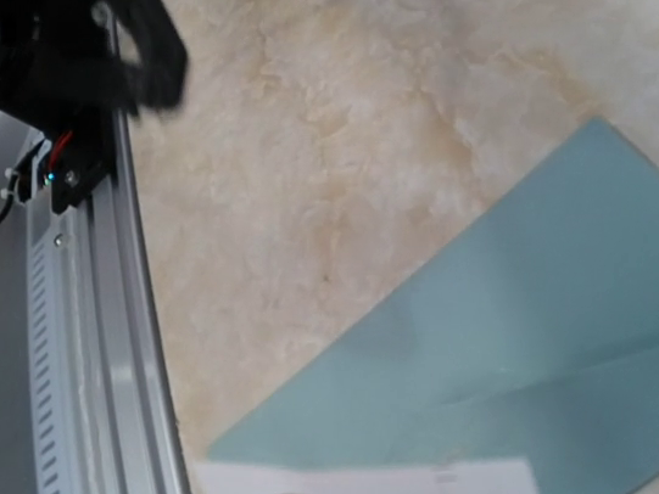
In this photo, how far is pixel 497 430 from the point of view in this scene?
0.647ft

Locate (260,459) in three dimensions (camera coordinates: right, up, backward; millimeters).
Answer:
(-30, -91, -256)

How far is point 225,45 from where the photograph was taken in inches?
15.34

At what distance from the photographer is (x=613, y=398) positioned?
0.18m

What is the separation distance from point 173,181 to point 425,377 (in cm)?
21.7

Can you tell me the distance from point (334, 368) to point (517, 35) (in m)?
0.16

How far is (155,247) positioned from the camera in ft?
1.18

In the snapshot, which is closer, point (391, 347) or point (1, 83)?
point (391, 347)

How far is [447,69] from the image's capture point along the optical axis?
0.27m

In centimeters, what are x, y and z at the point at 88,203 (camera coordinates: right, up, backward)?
(-17.5, 3.2, -43.2)

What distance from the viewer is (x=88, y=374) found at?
358mm

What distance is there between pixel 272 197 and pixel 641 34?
0.18 m

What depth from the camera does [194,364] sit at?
1.000ft

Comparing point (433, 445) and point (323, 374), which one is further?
point (323, 374)

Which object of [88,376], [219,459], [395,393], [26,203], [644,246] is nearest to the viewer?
[644,246]

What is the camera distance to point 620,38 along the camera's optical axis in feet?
0.72

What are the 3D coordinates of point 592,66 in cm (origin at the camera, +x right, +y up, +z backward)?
(10.1, 6.9, -22.3)

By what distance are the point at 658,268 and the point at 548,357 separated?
4.6 centimetres

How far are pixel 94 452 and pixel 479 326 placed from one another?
0.772 feet

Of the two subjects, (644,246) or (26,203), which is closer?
(644,246)

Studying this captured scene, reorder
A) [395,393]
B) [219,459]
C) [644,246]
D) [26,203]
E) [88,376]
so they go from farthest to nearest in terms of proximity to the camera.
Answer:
1. [26,203]
2. [88,376]
3. [219,459]
4. [395,393]
5. [644,246]

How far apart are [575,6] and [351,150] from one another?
0.384 feet

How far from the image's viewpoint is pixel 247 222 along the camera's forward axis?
0.32 meters
